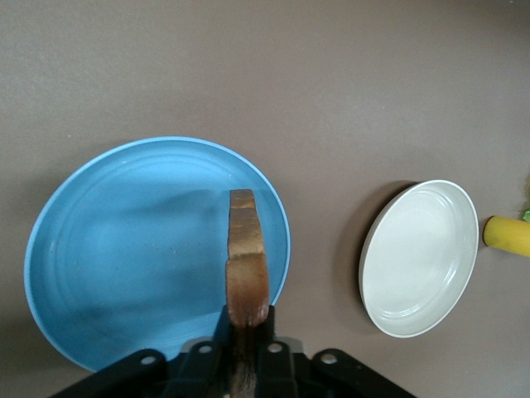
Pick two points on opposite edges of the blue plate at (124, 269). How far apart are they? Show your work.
True span: about 19.6 cm
Opposite edges: (32, 312), (270, 184)
Apparent span = sqrt((270 - 32)^2 + (312 - 184)^2) = 270 px
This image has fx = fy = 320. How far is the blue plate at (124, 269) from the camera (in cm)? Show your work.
Depth = focal length * true span / apparent span = 320 * 19.6 / 270 = 23.2 cm
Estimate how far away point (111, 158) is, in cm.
22.2
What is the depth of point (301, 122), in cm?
30.7
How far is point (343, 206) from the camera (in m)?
0.349
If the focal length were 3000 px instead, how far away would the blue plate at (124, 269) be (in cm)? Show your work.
Depth = focal length * true span / apparent span = 3000 * 19.6 / 270 = 217.8 cm
